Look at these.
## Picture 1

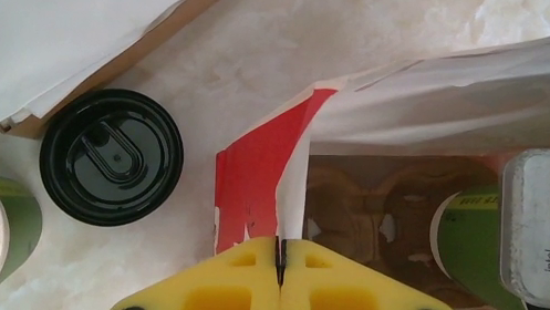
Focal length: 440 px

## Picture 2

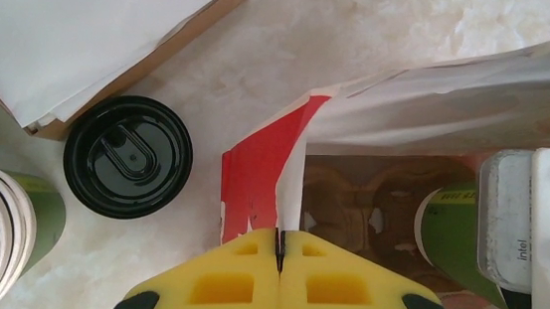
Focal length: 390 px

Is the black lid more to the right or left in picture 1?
Left
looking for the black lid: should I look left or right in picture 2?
Left
